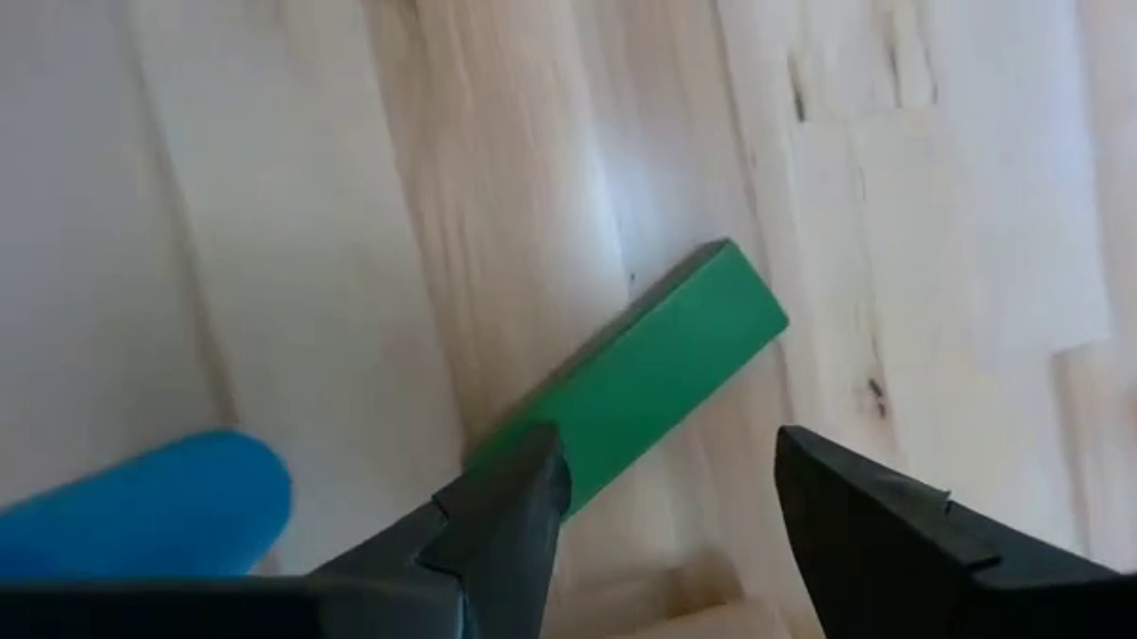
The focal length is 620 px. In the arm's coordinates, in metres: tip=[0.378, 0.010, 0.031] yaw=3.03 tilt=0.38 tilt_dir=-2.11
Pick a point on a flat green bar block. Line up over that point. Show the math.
Flat green bar block: pixel (634, 379)
Where the gripper would land: (653, 428)
Error right in the picture ≈ -0.004 m
Error up in the picture ≈ 0.011 m
Picture right, in the arm's axes = (cos(yaw), sin(yaw)) = (cos(3.03), sin(3.03)) = (-0.994, 0.111)
Picture up, in the arm's axes = (-sin(yaw), cos(yaw)) = (-0.111, -0.994)
Move = error right × picture right + error up × picture up = -0.004 × (-0.994, 0.111) + 0.011 × (-0.111, -0.994) = (0.003, -0.011) m
Target = tip + move = (0.378, 0.010) + (0.003, -0.011) = (0.381, -0.001) m
Distance to move = √(0.003² + (-0.011)²) = 0.011 m
Lined up before moving (within 0.02 m)? 0.011 < 0.02, so yes
